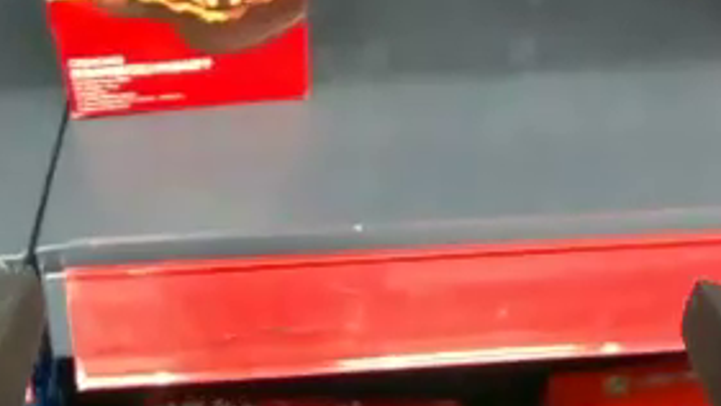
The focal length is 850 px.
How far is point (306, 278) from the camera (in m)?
0.260
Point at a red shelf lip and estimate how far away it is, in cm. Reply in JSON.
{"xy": [186, 322], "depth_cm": 25.8}
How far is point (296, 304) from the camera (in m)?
0.261
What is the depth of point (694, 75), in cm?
34.6
